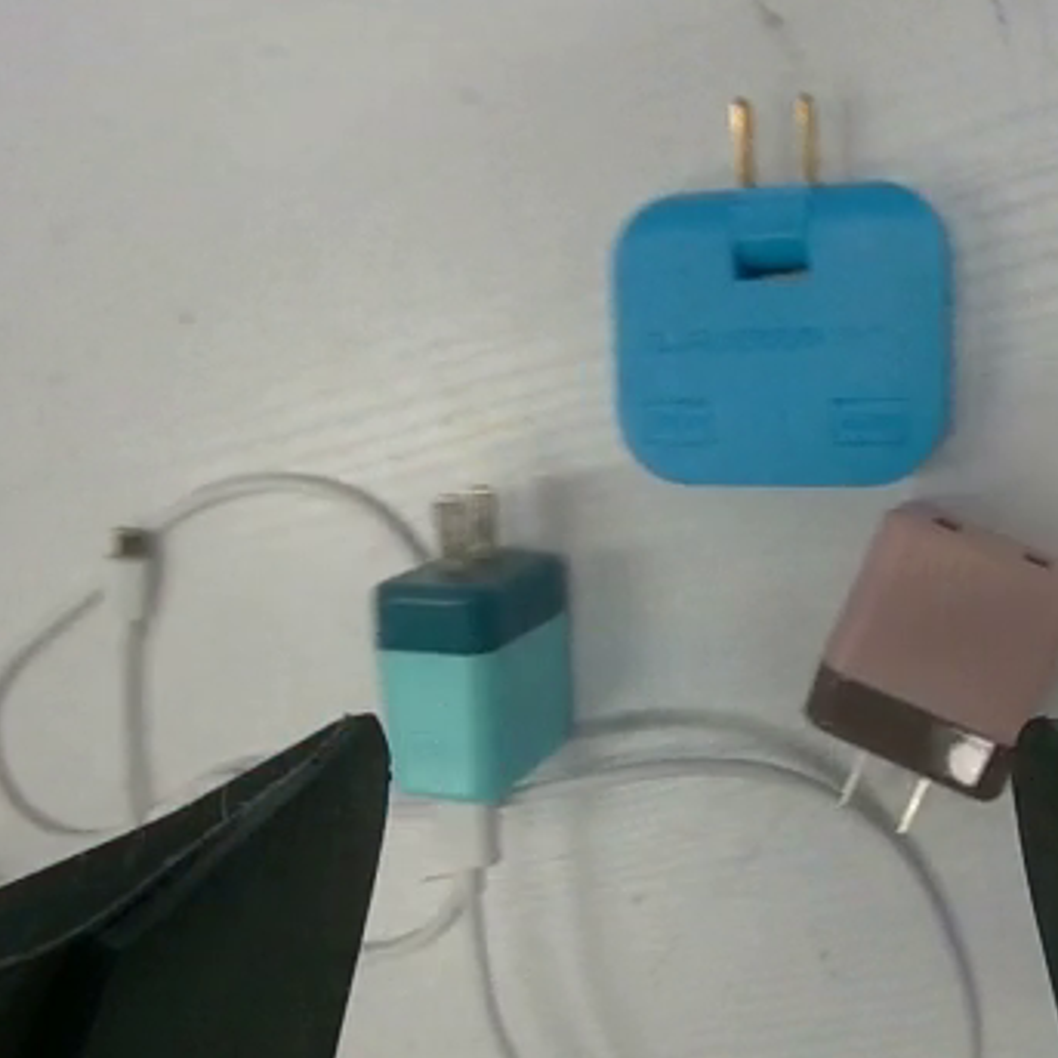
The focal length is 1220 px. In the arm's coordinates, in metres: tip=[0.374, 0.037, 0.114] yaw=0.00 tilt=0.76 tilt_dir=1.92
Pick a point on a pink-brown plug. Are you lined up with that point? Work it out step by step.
Pink-brown plug: pixel (951, 646)
Where the gripper would land if lowered straight down: (841, 626)
Gap right in the image ≈ 0.020 m
Gap up in the image ≈ -0.002 m
Image right, in the arm's axes = (cos(yaw), sin(yaw)) = (cos(0.00), sin(0.00)) = (1.000, 0.000)
Image up, in the arm's axes = (-sin(yaw), cos(yaw)) = (0.000, 1.000)
Move = gap right × image right + gap up × image up = 0.020 × (1.000, 0.000) + (-0.002) × (0.000, 1.000) = (0.020, -0.002) m
Goal = tip + move = (0.374, 0.037) + (0.020, -0.002) = (0.394, 0.035) m
Length of the move = √(0.020² + (-0.002)²) = 0.02010 m
Lined up (within 0.02 m)? 0.02010 ≥ 0.02, so no
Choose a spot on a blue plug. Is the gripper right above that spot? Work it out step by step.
Blue plug: pixel (785, 334)
Where the gripper would land if lowered straight down: (841, 626)
Gap right in the image ≈ -0.013 m
Gap up in the image ≈ 0.054 m
Image right, in the arm's axes = (cos(yaw), sin(yaw)) = (cos(0.00), sin(0.00)) = (1.000, 0.000)
Image up, in the arm's axes = (-sin(yaw), cos(yaw)) = (0.000, 1.000)
Move = gap right × image right + gap up × image up = -0.013 × (1.000, 0.000) + 0.054 × (0.000, 1.000) = (-0.013, 0.054) m
Goal = tip + move = (0.374, 0.037) + (-0.013, 0.054) = (0.361, 0.091) m
Length of the move = √((-0.013)² + 0.054²) = 0.056 m
Lined up (within 0.02 m)? 0.056 ≥ 0.02, so no
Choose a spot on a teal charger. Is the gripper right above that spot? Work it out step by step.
Teal charger: pixel (470, 670)
Where the gripper would land if lowered straight down: (841, 626)
Gap right in the image ≈ -0.070 m
Gap up in the image ≈ -0.010 m
Image right, in the arm's axes = (cos(yaw), sin(yaw)) = (cos(0.00), sin(0.00)) = (1.000, 0.000)
Image up, in the arm's axes = (-sin(yaw), cos(yaw)) = (0.000, 1.000)
Move = gap right × image right + gap up × image up = -0.070 × (1.000, 0.000) + (-0.010) × (0.000, 1.000) = (-0.070, -0.010) m
Goal = tip + move = (0.374, 0.037) + (-0.070, -0.010) = (0.304, 0.027) m
Length of the move = √((-0.070)² + (-0.010)²) = 0.071 m
Lined up (within 0.02 m)? 0.071 ≥ 0.02, so no
